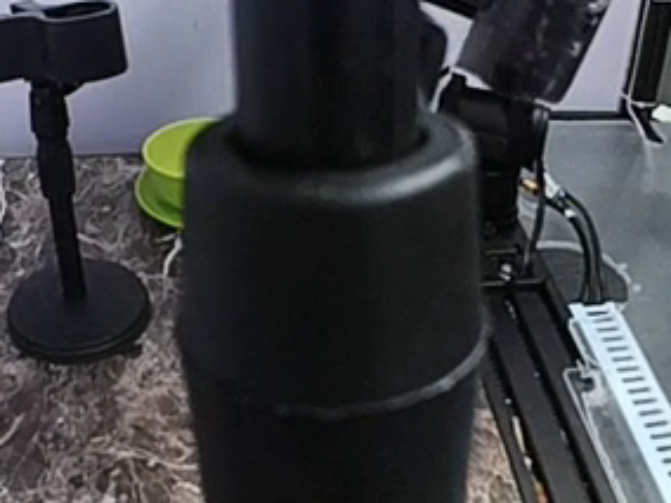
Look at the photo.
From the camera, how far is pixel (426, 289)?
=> The depth is 2.1in.
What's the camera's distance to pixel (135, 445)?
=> About 19.2in.
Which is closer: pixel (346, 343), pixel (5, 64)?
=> It looks like pixel (346, 343) is nearer.
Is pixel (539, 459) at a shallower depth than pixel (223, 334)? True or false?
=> False
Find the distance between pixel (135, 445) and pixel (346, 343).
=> ~18.4in
